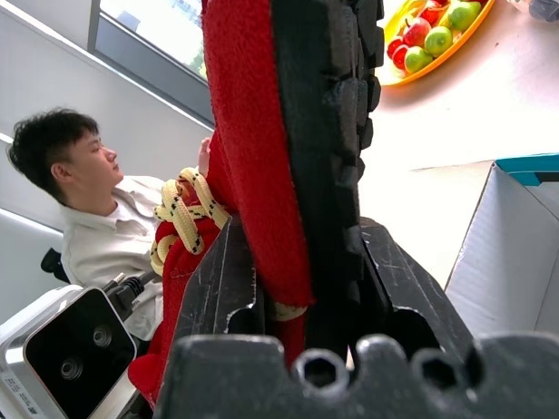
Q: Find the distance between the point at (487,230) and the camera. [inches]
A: Roughly 7.7 in
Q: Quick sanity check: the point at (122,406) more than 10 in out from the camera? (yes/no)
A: No
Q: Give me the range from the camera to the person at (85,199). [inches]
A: Roughly 33.8 in
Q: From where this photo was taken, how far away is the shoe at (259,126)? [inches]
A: Roughly 2.3 in
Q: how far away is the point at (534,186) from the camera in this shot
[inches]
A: Roughly 8.0 in
